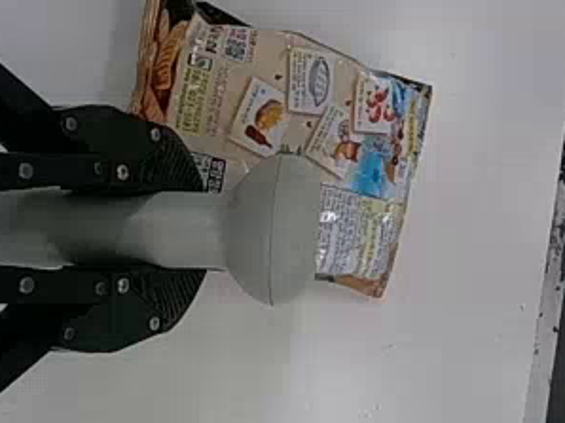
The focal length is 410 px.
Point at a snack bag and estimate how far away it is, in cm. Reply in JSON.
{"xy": [256, 91], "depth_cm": 23.9}
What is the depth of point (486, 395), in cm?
42.6
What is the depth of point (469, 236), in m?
0.41
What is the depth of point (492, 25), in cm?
42.2
